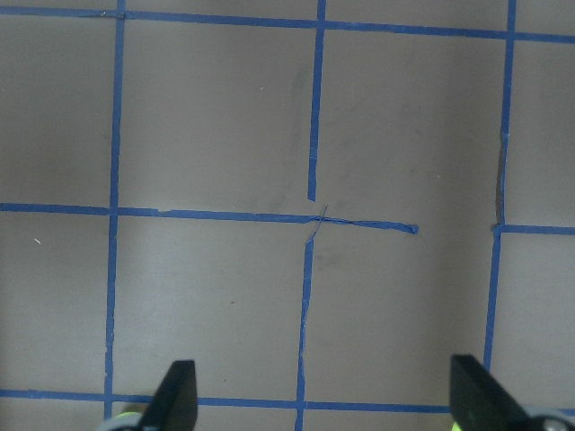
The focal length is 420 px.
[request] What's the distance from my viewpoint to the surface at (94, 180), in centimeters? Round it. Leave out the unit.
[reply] 52
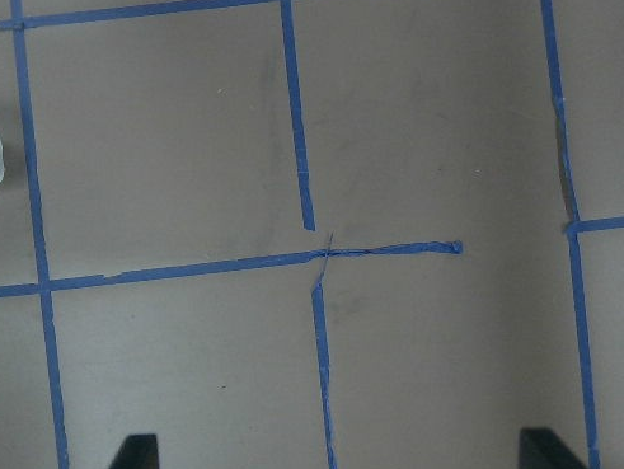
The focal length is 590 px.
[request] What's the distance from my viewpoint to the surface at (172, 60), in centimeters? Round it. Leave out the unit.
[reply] 53
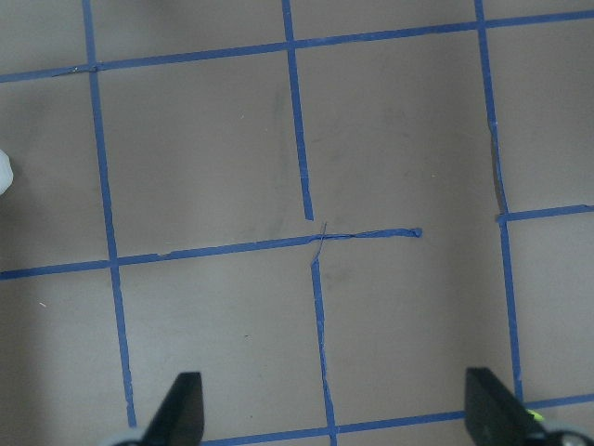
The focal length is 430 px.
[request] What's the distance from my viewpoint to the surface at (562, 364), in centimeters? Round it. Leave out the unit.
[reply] 54
